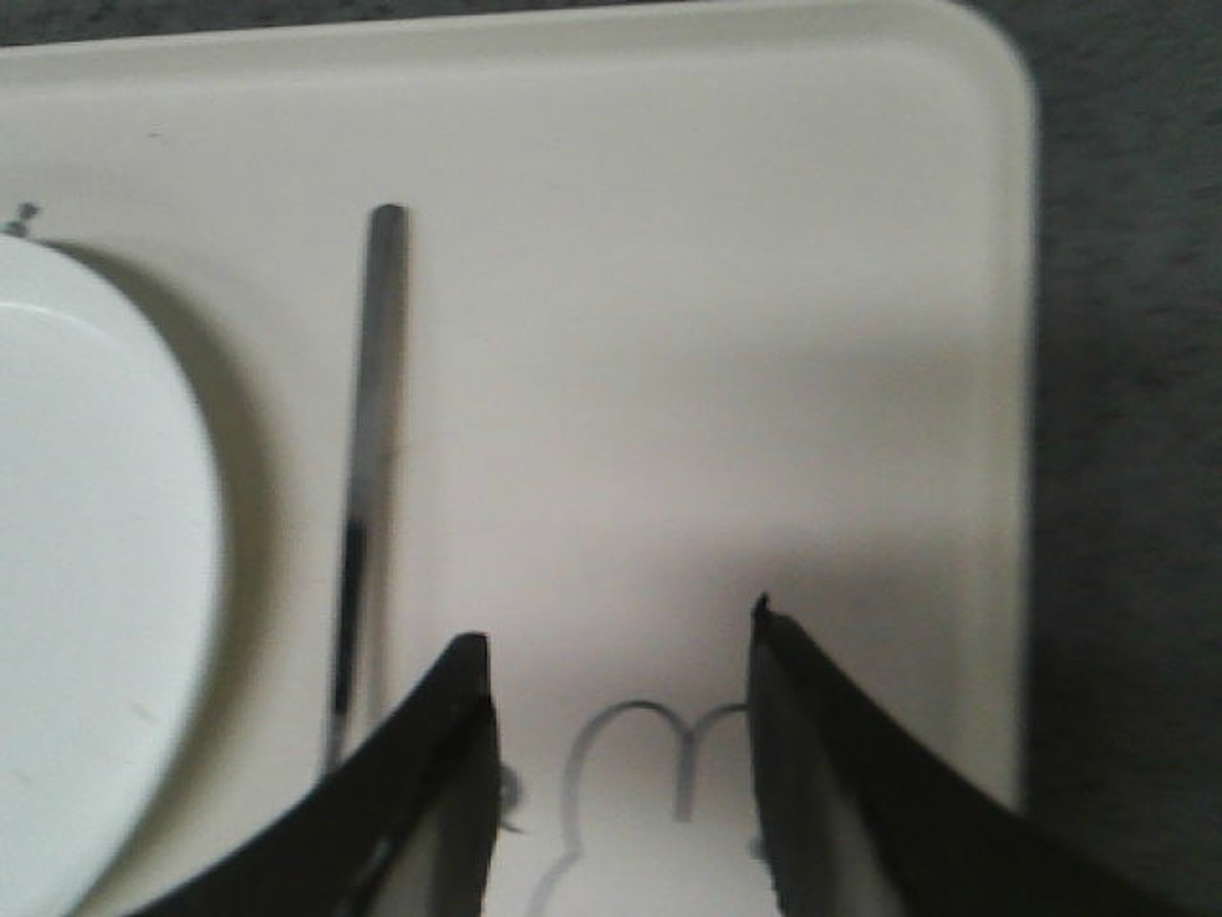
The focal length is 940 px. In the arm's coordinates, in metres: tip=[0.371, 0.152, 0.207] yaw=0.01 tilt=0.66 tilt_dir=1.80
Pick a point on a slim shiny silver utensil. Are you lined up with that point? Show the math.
Slim shiny silver utensil: pixel (384, 310)
Where the gripper would land if lowered vertically: (698, 700)
Gap right in the image ≈ -0.071 m
Gap up in the image ≈ 0.093 m
Image right, in the arm's axes = (cos(yaw), sin(yaw)) = (cos(0.01), sin(0.01)) = (1.000, 0.010)
Image up, in the arm's axes = (-sin(yaw), cos(yaw)) = (-0.010, 1.000)
Move = gap right × image right + gap up × image up = -0.071 × (1.000, 0.010) + 0.093 × (-0.010, 1.000) = (-0.072, 0.092) m
New position = tip + move = (0.371, 0.152) + (-0.072, 0.092) = (0.299, 0.244) m
Distance to move = √((-0.072)² + 0.092²) = 0.117 m
Lined up (within 0.02 m)? 0.117 ≥ 0.02, so no
